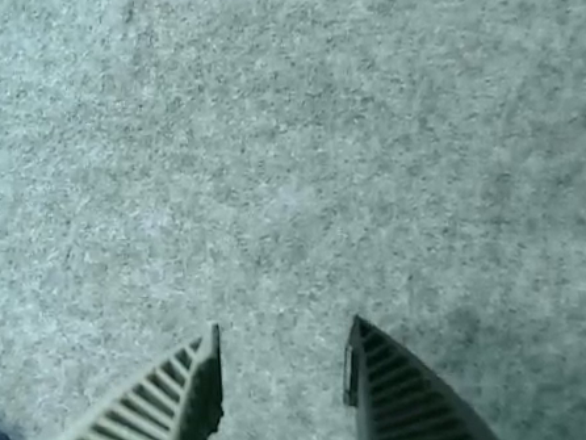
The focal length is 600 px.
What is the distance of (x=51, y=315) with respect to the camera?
7.94 inches

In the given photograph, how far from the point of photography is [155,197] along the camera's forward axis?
0.204m

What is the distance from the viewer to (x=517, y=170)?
16.9 centimetres

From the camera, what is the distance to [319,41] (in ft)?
0.665

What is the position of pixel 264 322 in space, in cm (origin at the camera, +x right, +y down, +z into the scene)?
(-0.8, 3.1, 17.7)

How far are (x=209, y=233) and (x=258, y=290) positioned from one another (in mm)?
27

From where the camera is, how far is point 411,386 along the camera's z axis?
0.341ft

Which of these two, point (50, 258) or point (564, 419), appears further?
point (50, 258)

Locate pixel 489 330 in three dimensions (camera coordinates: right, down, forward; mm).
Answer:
(51, 29, 158)

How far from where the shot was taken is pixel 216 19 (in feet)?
0.724

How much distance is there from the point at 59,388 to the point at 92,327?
2.2 centimetres

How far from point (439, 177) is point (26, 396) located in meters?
0.150

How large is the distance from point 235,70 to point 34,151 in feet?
0.283

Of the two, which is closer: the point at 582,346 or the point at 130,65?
the point at 582,346

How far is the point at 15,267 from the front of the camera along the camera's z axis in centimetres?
21.4

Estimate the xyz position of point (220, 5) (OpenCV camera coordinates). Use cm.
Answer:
(-2.7, -7.9, 22.2)

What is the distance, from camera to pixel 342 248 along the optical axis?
0.581 ft

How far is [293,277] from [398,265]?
1.23 inches

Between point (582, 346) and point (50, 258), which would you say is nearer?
point (582, 346)

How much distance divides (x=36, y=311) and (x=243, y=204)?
83 mm

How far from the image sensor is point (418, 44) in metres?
0.191
